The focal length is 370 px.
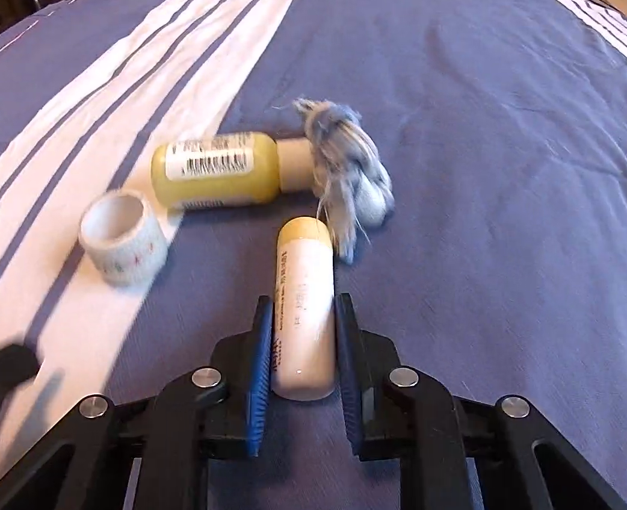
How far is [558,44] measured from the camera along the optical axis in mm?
293

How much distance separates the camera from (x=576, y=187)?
0.161 m

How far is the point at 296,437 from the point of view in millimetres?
102

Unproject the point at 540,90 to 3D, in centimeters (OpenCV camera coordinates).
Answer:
(17.5, -12.0, 22.4)

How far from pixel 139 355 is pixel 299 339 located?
0.199ft

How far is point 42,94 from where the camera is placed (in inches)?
10.52

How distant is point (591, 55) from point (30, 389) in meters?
0.538

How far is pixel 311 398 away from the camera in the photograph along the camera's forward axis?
10.5 cm

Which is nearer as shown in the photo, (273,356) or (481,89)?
(273,356)

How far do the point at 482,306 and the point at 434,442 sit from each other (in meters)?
0.075

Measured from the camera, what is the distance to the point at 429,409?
0.227ft

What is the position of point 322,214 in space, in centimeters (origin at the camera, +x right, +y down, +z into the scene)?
(0.3, -1.6, 14.6)

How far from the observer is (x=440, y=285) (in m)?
0.129

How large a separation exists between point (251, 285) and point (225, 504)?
79mm

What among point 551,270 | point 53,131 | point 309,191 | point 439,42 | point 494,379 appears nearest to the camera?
point 494,379

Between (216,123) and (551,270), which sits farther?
(216,123)

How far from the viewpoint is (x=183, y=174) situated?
0.477ft

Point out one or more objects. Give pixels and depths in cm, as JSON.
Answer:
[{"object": "purple cover", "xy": [512, 124], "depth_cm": 19.1}, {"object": "yellow bottle", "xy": [214, 169], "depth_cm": 14.6}, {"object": "pale tube", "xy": [304, 304], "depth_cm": 11.3}, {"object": "tape roll", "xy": [124, 238], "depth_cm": 12.0}, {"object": "rag", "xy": [349, 172], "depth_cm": 13.3}]
